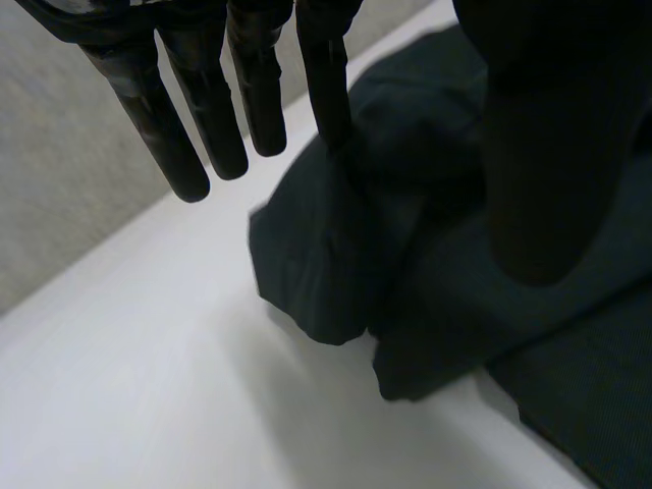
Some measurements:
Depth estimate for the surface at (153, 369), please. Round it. ~29 cm
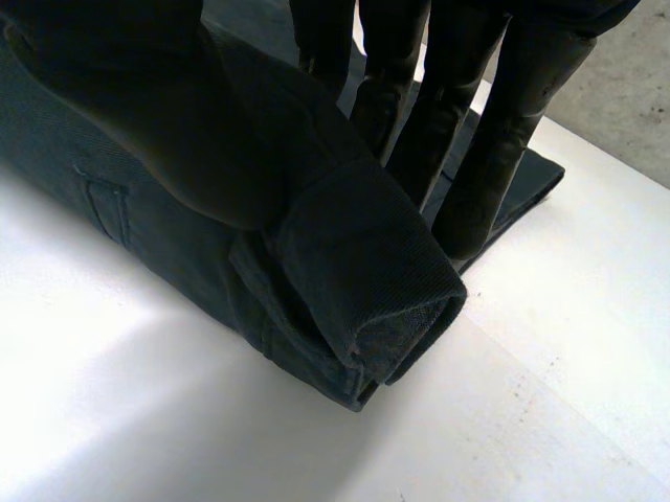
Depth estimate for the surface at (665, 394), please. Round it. ~22 cm
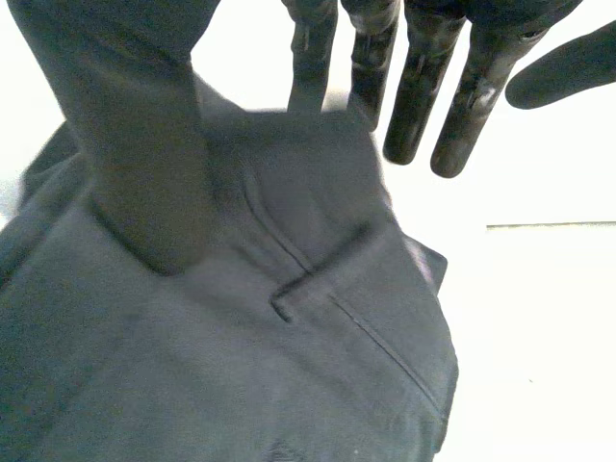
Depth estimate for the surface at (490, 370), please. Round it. ~69 cm
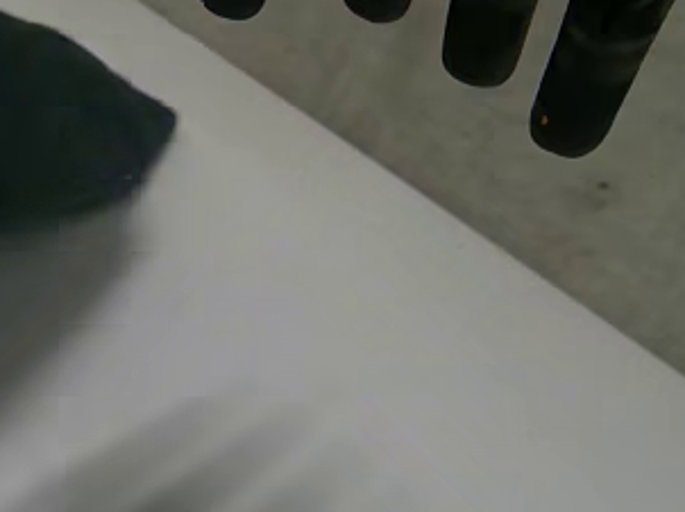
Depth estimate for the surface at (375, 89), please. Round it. ~73 cm
